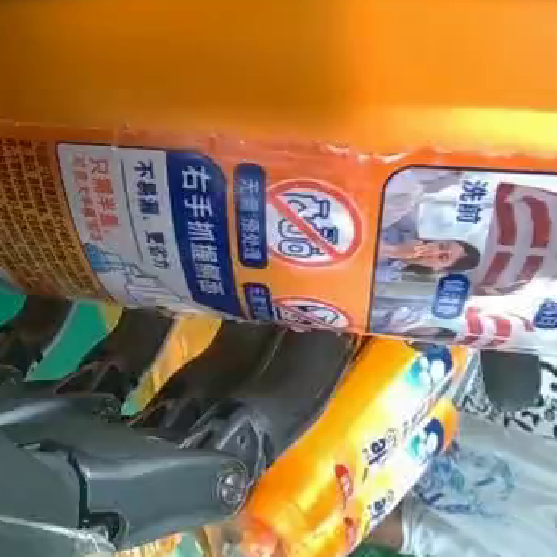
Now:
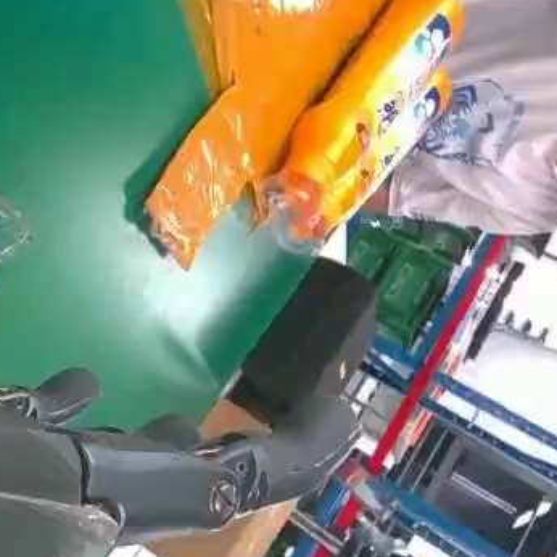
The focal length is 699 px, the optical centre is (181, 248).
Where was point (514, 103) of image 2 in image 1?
[531, 452]
